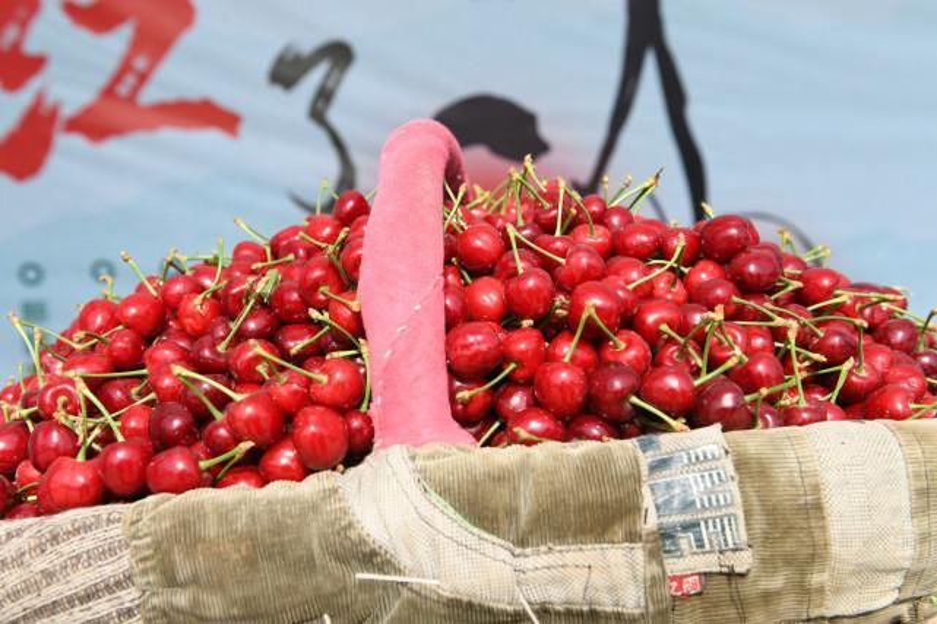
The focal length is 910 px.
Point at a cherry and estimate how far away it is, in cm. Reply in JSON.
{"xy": [72, 484], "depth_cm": 34.2}
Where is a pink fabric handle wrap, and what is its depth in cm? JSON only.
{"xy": [408, 287], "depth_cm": 33.4}
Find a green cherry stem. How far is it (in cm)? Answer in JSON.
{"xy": [491, 383], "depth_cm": 35.5}
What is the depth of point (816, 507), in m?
0.30
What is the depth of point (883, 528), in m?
0.30
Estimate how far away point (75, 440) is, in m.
0.37
